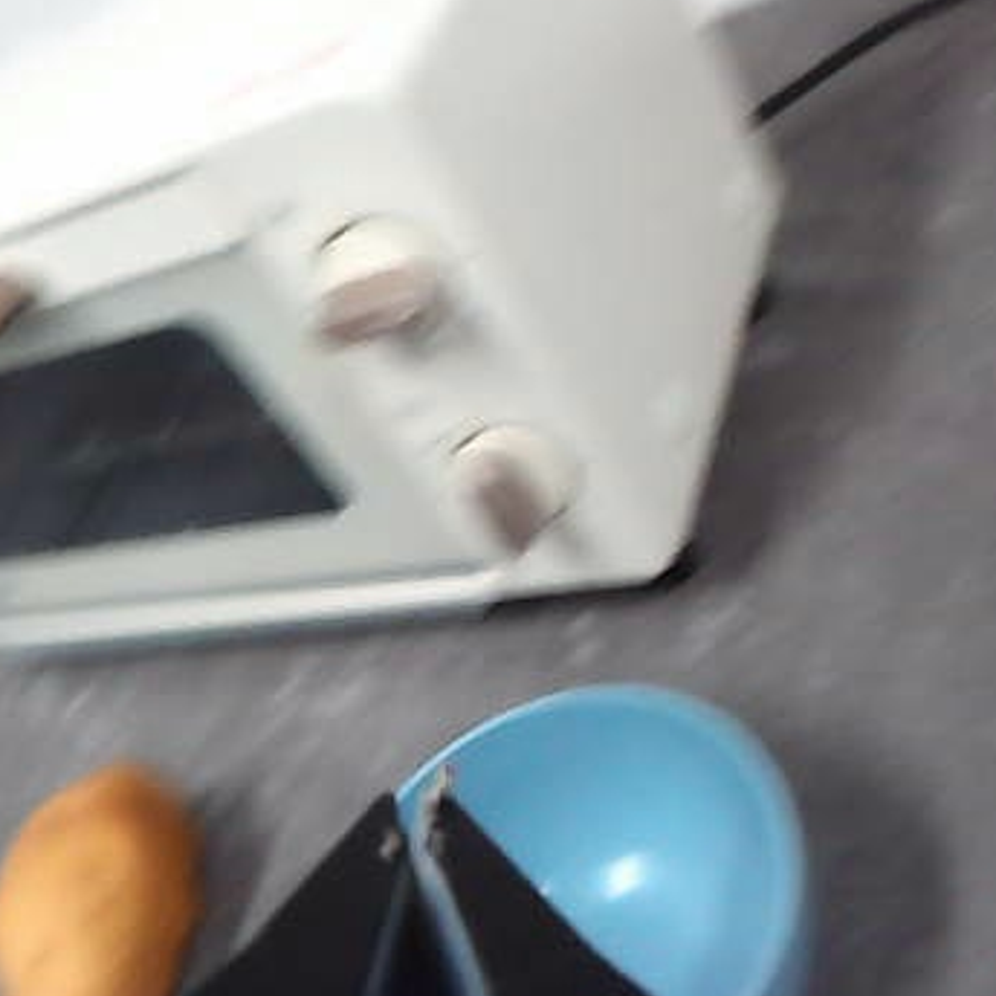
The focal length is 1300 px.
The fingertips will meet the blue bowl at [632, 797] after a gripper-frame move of 2.4 inches right, 4.4 inches down and 7.6 inches forward.
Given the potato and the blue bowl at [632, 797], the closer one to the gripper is the blue bowl.
